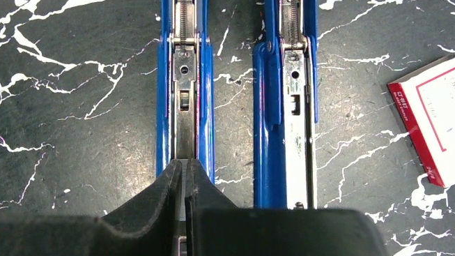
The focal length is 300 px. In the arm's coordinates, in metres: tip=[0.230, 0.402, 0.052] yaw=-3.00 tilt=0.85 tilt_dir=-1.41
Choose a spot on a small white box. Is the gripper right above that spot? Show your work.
Small white box: at (441, 107)
Where the gripper would land: (186, 157)
Error right in the picture ≈ 0.147 m
Error up in the picture ≈ 0.030 m
Picture right, in the arm's axes = (cos(yaw), sin(yaw)) = (cos(-3.00), sin(-3.00)) = (-0.990, -0.141)
Picture up, in the arm's axes = (-sin(yaw), cos(yaw)) = (0.141, -0.990)
Move = error right * picture right + error up * picture up = 0.147 * (-0.990, -0.141) + 0.030 * (0.141, -0.990) = (-0.141, -0.050) m
Target = tip + move = (0.230, 0.402) + (-0.141, -0.050) = (0.089, 0.352) m
Distance to move = sqrt((-0.141)^2 + (-0.050)^2) = 0.150 m
Lined up (within 0.02 m)? 0.150 >= 0.02, so no
